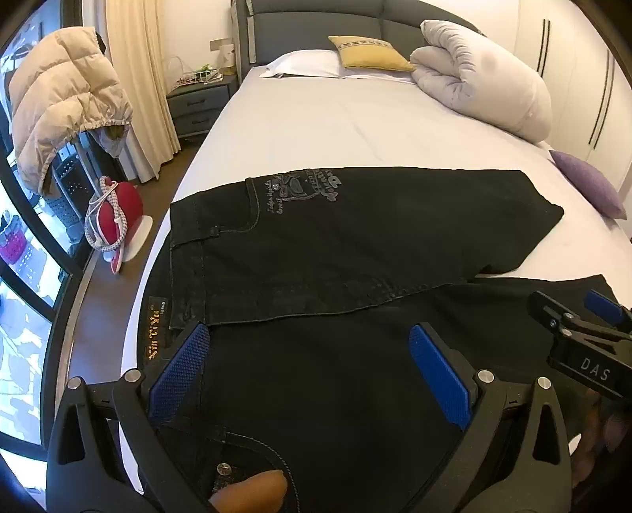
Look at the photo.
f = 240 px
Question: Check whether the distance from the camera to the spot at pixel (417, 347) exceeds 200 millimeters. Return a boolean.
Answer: false

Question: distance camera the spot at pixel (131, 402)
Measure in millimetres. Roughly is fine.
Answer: 51

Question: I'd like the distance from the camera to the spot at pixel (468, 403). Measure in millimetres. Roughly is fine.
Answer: 58

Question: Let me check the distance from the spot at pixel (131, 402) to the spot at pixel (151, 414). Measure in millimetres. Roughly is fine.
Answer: 8

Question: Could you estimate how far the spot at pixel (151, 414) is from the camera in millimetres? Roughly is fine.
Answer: 54

